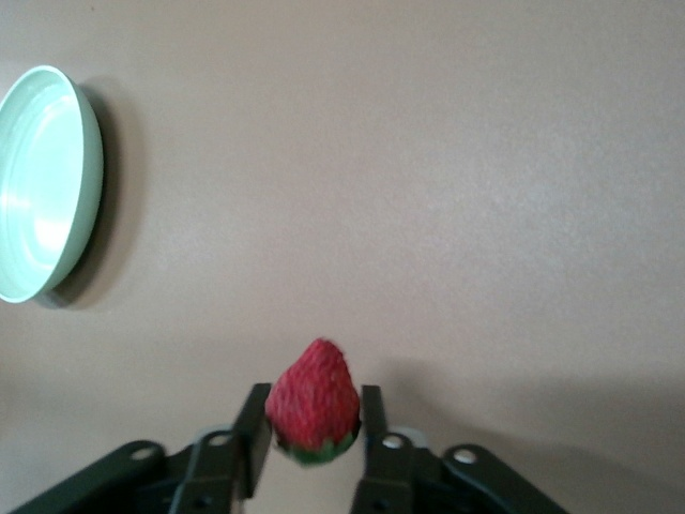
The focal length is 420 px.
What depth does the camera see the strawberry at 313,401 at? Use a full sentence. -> The estimated depth of the strawberry at 313,401 from the camera is 4.8 inches.
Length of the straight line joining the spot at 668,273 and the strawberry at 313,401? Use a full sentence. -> Taking depth into account, the spot at 668,273 and the strawberry at 313,401 are 5.0 inches apart.
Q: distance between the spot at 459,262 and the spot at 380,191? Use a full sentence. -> Between the spot at 459,262 and the spot at 380,191, the distance is 2.1 inches.
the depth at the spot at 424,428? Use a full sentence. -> The spot at 424,428 is at a depth of 7.1 inches.
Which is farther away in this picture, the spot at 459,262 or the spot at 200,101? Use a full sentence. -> Checking the spot at 459,262 against the spot at 200,101, the farther from the camera turns out to be the spot at 200,101.
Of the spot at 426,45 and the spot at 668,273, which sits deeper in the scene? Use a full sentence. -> Out of the spot at 426,45 and the spot at 668,273, the one further from the camera is the spot at 426,45.
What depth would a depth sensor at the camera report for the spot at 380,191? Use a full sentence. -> From the viewpoint of this photo, the spot at 380,191 is 8.0 inches away.
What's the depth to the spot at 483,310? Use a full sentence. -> The range from the camera to the spot at 483,310 is 6.8 inches.
